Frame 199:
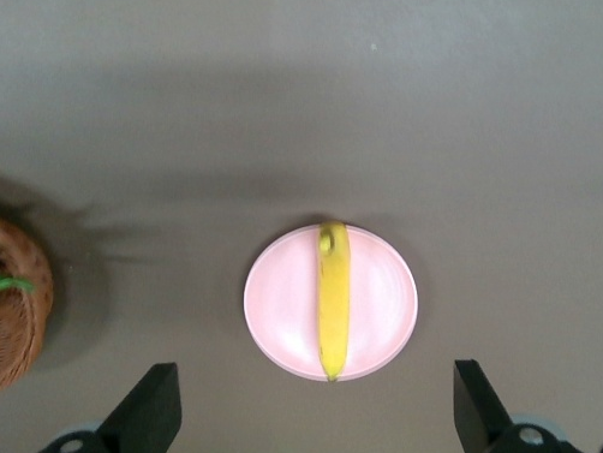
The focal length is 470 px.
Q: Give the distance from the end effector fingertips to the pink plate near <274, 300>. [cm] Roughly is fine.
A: I estimate 39 cm.
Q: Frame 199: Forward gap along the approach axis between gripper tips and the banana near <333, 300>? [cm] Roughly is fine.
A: About 33 cm.
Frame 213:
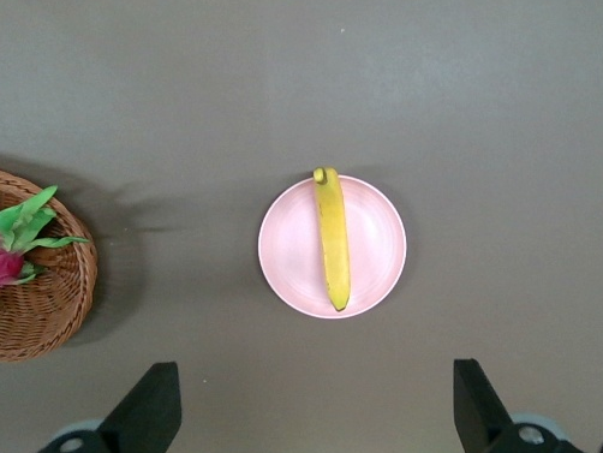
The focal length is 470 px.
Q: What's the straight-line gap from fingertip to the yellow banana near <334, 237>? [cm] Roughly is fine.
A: Roughly 44 cm.
